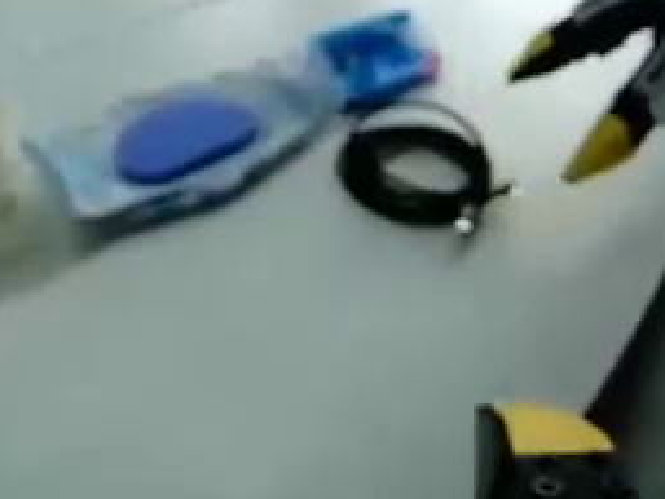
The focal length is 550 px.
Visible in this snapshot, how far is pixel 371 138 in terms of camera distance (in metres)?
0.400

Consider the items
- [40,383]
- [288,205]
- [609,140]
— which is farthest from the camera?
[288,205]

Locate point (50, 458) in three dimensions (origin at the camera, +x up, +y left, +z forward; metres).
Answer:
(-0.101, 0.121, 0.216)

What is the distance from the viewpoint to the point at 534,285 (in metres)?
0.318

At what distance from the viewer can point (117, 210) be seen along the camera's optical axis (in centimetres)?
31.0

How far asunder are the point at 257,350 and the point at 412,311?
0.087 m

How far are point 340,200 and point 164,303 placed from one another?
13.5 centimetres

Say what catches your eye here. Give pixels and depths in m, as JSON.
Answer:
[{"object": "counter", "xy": [172, 433], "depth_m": 0.236}]

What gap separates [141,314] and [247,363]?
6.5 cm

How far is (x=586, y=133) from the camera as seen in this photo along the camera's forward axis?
0.442m

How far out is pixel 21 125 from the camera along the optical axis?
399 mm

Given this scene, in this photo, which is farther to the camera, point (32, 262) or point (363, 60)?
point (363, 60)

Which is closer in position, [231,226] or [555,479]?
[555,479]

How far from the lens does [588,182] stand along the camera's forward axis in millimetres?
393

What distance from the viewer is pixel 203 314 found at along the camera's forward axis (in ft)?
0.937

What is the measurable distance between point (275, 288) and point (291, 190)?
84 mm

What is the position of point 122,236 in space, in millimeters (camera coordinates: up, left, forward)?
(7, 128, 319)

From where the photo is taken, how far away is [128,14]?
1.873ft
